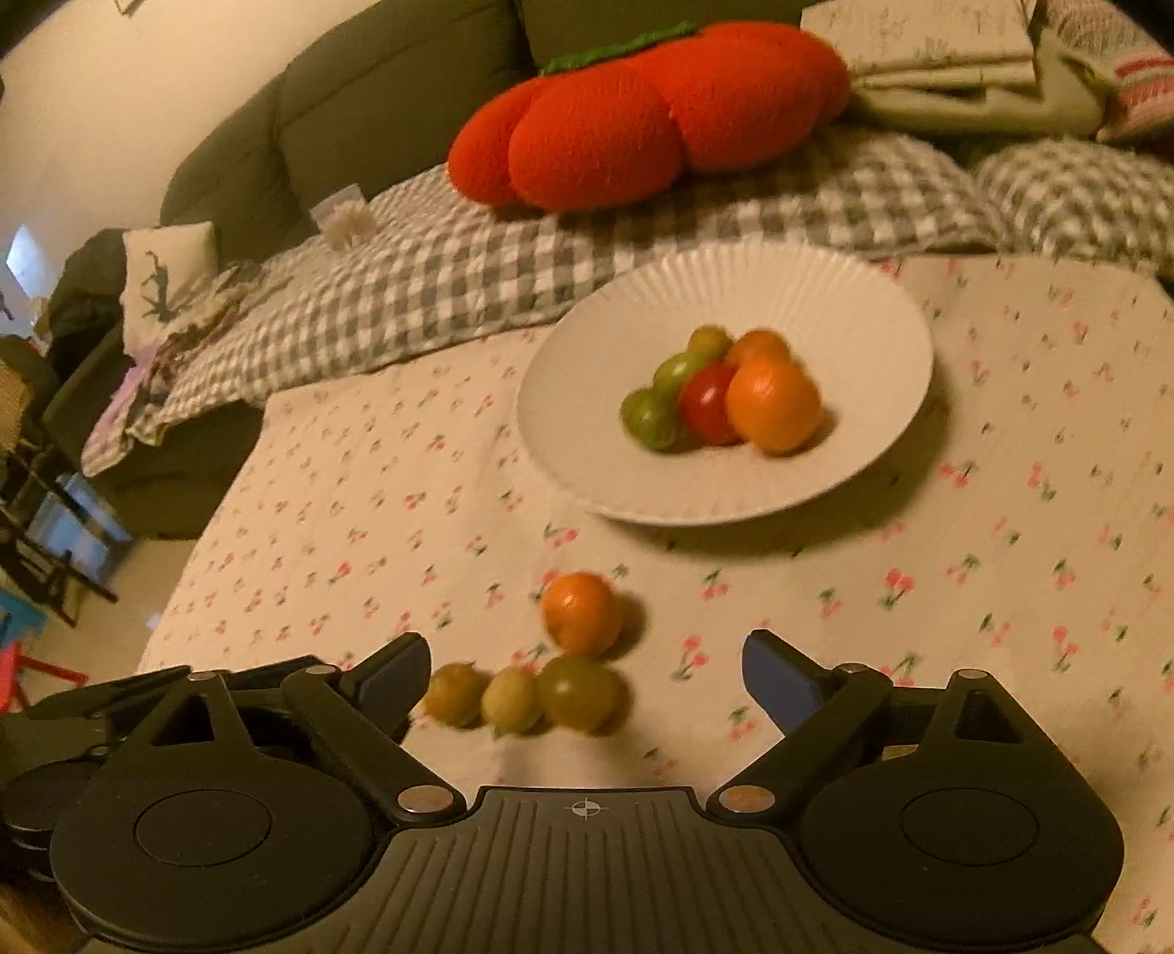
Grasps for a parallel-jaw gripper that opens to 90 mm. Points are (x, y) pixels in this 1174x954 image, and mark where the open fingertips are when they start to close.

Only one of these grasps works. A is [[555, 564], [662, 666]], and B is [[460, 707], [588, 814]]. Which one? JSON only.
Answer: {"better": "A", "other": "slips"}

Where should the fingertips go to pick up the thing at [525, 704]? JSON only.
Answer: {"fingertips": [[522, 606], [677, 699]]}

